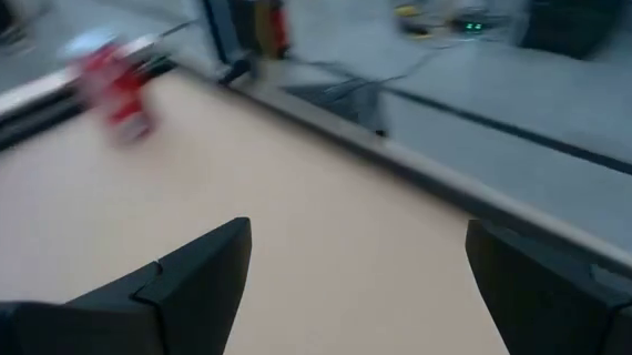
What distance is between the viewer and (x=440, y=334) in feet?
0.887

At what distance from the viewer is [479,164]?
4.687 feet

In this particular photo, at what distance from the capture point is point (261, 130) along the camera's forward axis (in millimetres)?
486

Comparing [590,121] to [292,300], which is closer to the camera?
[292,300]

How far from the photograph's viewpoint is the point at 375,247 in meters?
0.332

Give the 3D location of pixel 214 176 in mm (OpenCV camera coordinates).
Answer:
(-120, -1, 427)

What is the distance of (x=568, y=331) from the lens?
66 mm

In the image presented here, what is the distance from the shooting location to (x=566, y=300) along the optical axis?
66 millimetres

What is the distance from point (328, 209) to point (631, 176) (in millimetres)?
1508

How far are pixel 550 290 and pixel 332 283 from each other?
254 millimetres

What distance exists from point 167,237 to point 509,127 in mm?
1628

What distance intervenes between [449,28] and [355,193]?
7.648 feet

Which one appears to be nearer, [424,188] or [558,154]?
[424,188]

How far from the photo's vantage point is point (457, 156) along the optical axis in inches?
57.99

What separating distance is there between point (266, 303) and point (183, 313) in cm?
25.2

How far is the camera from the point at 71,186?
44.0 cm

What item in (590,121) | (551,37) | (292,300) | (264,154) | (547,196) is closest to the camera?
(292,300)

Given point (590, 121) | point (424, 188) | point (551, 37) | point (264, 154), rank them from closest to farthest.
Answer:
point (424, 188)
point (264, 154)
point (590, 121)
point (551, 37)

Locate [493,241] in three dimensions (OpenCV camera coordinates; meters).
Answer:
(0.045, 0.016, 0.089)

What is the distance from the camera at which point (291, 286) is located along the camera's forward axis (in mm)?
314

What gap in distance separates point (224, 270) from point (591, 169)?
5.507 feet

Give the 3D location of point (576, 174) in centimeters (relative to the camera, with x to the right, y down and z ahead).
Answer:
(100.5, -1.1, 134.1)

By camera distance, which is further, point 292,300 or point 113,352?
point 292,300
